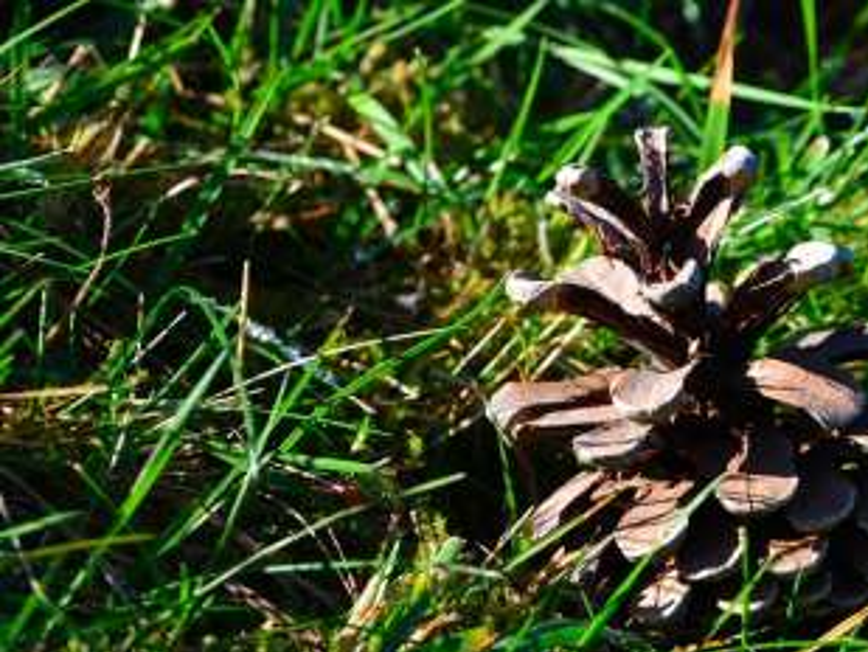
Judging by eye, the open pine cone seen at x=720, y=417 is 318 millimeters from the camera.
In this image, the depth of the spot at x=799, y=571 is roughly 306 millimeters.
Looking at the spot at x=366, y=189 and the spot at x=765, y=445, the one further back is the spot at x=366, y=189.
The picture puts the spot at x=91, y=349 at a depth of 328 millimeters.
